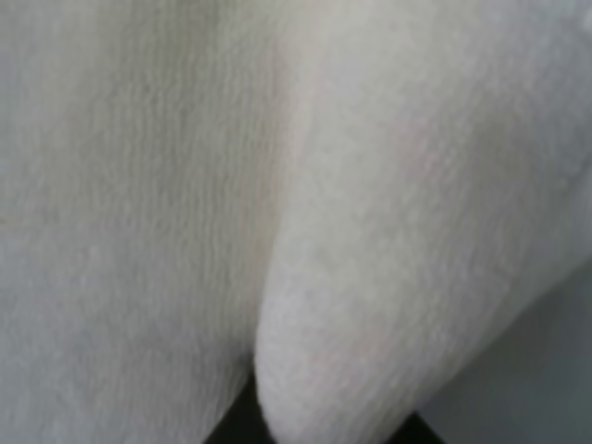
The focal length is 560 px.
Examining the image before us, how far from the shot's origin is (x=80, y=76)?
89 millimetres

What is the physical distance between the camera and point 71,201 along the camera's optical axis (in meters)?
0.09

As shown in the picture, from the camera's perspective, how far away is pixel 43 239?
0.09 metres

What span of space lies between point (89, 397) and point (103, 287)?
0.83 inches

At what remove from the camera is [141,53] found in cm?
8.8

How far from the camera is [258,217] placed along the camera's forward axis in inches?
3.70

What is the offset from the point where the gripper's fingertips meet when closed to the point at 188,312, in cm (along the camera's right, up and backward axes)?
(-2.3, 1.6, 2.4)

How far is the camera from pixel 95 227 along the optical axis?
3.68 inches

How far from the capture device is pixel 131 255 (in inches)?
3.70

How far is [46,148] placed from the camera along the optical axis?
0.300ft

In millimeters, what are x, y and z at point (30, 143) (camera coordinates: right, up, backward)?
(-43, 13, -91)

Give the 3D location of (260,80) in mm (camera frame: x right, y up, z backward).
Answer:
(-5, 24, -90)

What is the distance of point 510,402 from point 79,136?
0.293 feet

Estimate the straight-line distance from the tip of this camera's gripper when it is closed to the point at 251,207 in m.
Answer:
0.04

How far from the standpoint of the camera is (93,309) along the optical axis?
96mm

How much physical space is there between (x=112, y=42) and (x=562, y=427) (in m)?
0.10

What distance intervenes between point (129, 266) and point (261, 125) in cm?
3.3

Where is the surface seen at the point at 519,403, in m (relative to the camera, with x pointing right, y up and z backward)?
(0.042, -0.033, -0.104)

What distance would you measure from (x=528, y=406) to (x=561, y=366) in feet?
0.04

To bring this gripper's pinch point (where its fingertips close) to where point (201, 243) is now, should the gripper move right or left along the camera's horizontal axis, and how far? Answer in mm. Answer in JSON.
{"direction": "left", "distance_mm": 20}
